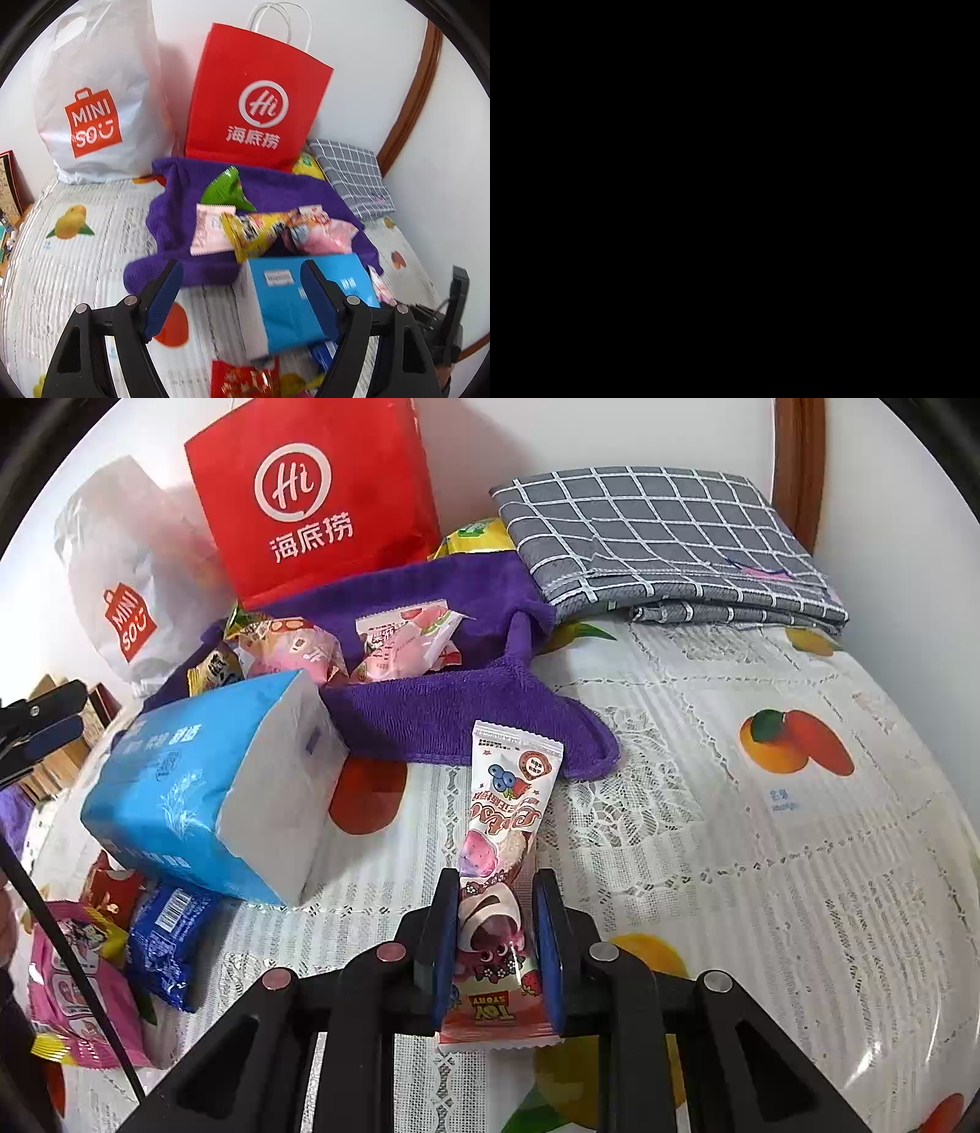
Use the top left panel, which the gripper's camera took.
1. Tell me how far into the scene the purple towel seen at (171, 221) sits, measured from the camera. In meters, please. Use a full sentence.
The camera is separated from the purple towel seen at (171, 221) by 0.211 meters.
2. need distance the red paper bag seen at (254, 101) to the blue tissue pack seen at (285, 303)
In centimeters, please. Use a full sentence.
distance from the red paper bag seen at (254, 101) to the blue tissue pack seen at (285, 303) is roughly 28.3 centimeters
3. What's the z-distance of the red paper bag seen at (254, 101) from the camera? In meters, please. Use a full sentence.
The range from the camera to the red paper bag seen at (254, 101) is 0.265 meters.
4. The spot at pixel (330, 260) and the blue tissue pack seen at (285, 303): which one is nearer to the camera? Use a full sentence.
Of the spot at pixel (330, 260) and the blue tissue pack seen at (285, 303), the lower depth value goes to the blue tissue pack seen at (285, 303).
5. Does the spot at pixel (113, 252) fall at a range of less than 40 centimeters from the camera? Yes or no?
Yes.
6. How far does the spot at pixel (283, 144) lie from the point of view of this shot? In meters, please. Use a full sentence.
The camera sees the spot at pixel (283, 144) at a depth of 0.336 meters.
